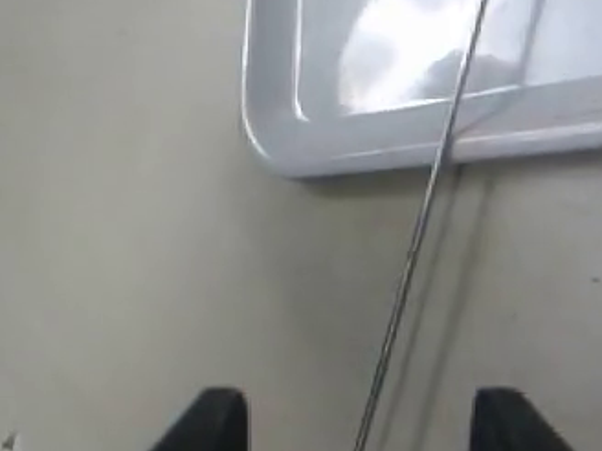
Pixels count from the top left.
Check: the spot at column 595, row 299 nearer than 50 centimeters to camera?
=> yes
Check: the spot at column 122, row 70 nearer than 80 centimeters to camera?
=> yes
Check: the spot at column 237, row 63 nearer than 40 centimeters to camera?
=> yes
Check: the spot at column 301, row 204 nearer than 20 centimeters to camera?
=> no
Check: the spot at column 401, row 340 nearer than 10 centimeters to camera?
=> no
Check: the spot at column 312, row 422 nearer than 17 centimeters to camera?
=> no
